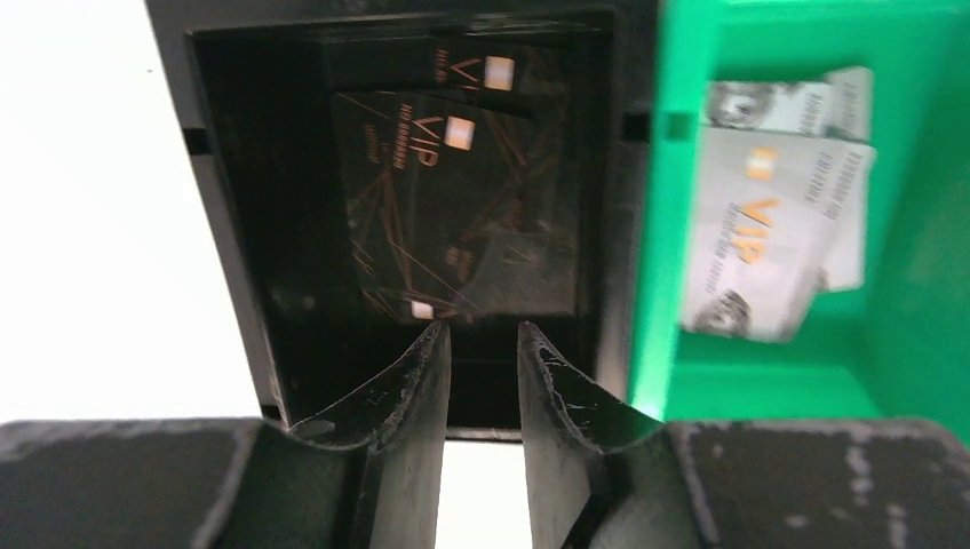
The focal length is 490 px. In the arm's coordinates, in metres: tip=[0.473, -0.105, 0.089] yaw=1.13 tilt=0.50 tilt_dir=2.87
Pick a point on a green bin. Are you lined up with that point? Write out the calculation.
Green bin: pixel (874, 363)
Spot straight below the gripper: (498, 257)
Offset right in the image ≈ 0.156 m
Offset up in the image ≈ -0.035 m
Image right, in the arm's axes = (cos(yaw), sin(yaw)) = (cos(1.13), sin(1.13)) = (0.427, 0.904)
Image up, in the arm's axes = (-sin(yaw), cos(yaw)) = (-0.904, 0.427)
Move = offset right · image right + offset up · image up = 0.156 · (0.427, 0.904) + (-0.035) · (-0.904, 0.427) = (0.098, 0.126) m
Goal = tip + move = (0.473, -0.105) + (0.098, 0.126) = (0.571, 0.021) m
Length of the move = √(0.098² + 0.126²) = 0.160 m
Lined up (within 0.02 m)? 0.160 ≥ 0.02, so no
